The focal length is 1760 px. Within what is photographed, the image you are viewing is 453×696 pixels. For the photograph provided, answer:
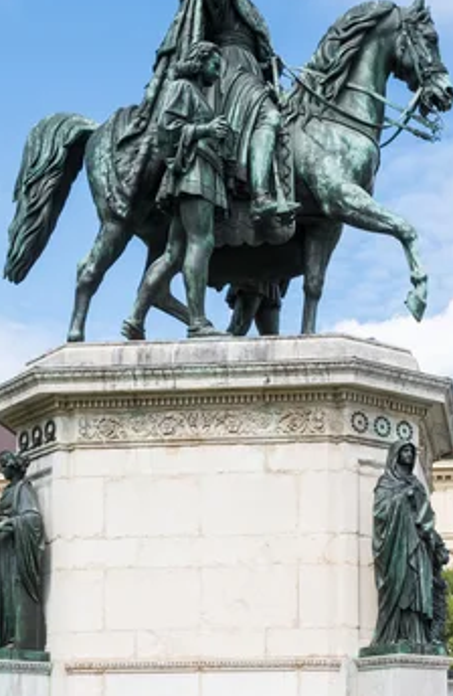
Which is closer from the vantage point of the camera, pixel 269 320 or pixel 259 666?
pixel 259 666

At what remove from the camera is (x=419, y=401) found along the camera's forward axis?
55.8 feet

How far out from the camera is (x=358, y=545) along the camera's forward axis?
1617cm

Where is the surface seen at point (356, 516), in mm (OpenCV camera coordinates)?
(1200, 1554, 16221)

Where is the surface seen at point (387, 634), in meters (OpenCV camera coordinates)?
(1.44, 2.57, 15.83)

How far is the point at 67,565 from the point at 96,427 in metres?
1.33

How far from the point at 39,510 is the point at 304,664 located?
294 cm

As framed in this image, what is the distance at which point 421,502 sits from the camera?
1623 centimetres

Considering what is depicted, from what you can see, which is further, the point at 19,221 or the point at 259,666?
the point at 19,221

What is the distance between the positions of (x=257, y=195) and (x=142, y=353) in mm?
1972

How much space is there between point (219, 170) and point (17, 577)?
4403 mm

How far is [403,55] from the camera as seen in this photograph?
59.7ft

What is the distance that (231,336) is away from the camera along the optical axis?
16.9m

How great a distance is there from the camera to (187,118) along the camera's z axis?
17.3 meters

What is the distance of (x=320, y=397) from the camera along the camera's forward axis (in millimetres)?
16349

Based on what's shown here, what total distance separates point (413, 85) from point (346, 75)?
0.76m

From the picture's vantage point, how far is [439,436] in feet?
61.3

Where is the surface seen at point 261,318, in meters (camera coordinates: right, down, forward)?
(0.39, -0.32, 19.25)

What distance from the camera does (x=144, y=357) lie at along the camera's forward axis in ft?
54.5

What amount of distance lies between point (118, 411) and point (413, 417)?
2.90 m
